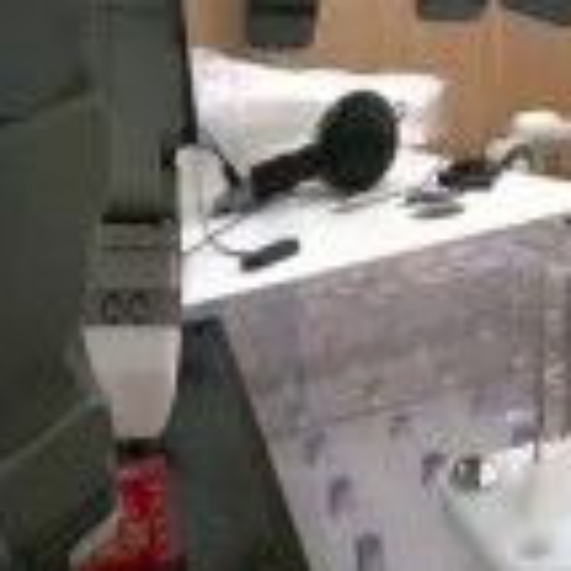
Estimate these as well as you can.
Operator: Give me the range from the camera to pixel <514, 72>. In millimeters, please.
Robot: 2700 millimeters
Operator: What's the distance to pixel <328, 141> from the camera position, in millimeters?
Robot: 953 millimeters
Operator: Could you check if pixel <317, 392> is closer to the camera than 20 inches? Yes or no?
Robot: Yes
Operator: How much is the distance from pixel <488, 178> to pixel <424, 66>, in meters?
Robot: 1.820 meters
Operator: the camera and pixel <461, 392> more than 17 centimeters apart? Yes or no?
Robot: Yes
